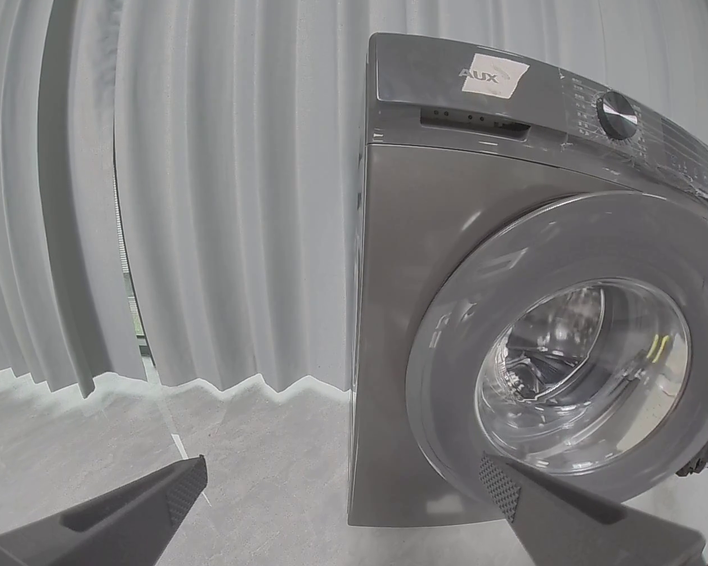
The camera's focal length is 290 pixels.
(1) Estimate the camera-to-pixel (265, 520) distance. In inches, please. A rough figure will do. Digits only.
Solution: 20
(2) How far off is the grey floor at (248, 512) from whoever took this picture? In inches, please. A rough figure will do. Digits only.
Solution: 21
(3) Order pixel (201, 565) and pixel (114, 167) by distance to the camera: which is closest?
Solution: pixel (201, 565)
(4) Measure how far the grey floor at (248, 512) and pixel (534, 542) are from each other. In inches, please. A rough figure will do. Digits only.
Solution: 28
